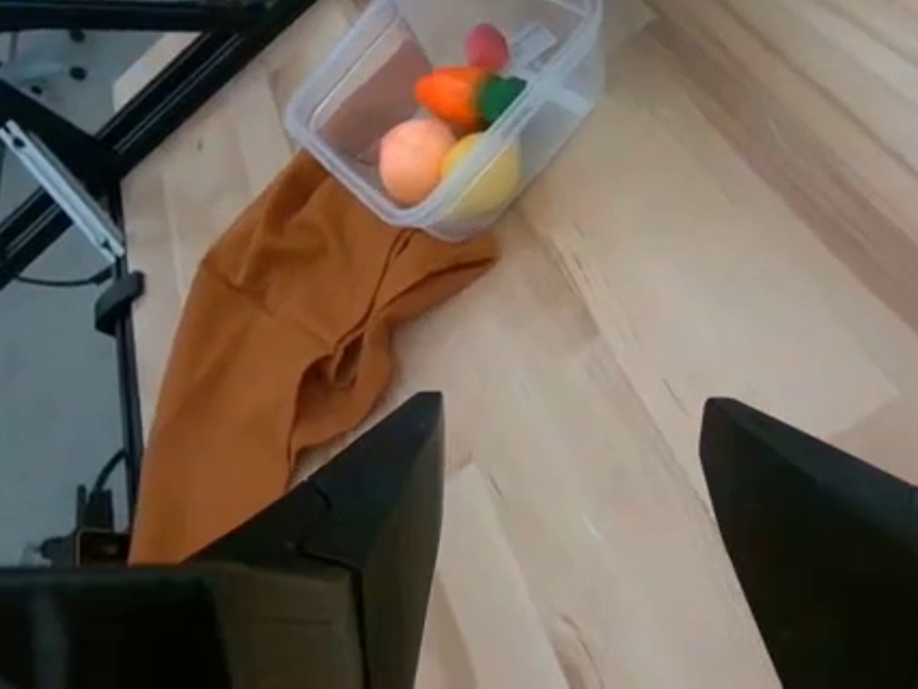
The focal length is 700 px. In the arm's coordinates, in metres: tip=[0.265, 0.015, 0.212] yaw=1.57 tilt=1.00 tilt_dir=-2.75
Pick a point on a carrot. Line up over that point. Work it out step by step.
Carrot: pixel (457, 95)
Where the gripper would land: (812, 597)
Error right in the image ≈ -0.134 m
Error up in the image ≈ 0.292 m
Image right, in the arm's axes = (cos(yaw), sin(yaw)) = (cos(1.57), sin(1.57)) = (0.001, 1.000)
Image up, in the arm's axes = (-sin(yaw), cos(yaw)) = (-1.000, 0.001)
Move = error right · image right + error up · image up = -0.134 · (0.001, 1.000) + 0.292 · (-1.000, 0.001) = (-0.292, -0.134) m
Target = tip + move = (0.265, 0.015) + (-0.292, -0.134) = (-0.027, -0.119) m
Distance to move = √((-0.292)² + (-0.134)²) = 0.321 m
Lined up to begin with (within 0.02 m)? 0.321 ≥ 0.02, so no
